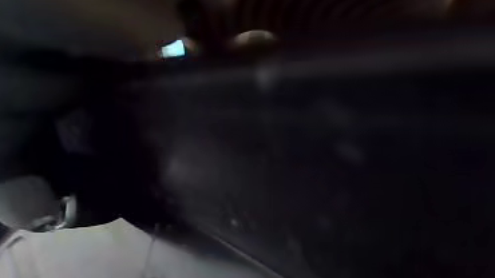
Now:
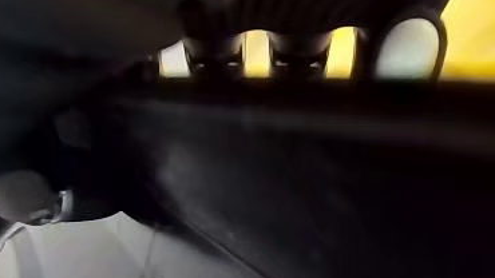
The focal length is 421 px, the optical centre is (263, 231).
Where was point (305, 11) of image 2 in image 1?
on the gripper
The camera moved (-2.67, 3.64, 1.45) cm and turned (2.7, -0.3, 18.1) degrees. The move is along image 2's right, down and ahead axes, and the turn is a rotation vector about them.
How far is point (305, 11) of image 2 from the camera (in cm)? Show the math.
In image 1: it moves with the camera, so can't triangulate
Estimated depth ≈ 6.7 cm
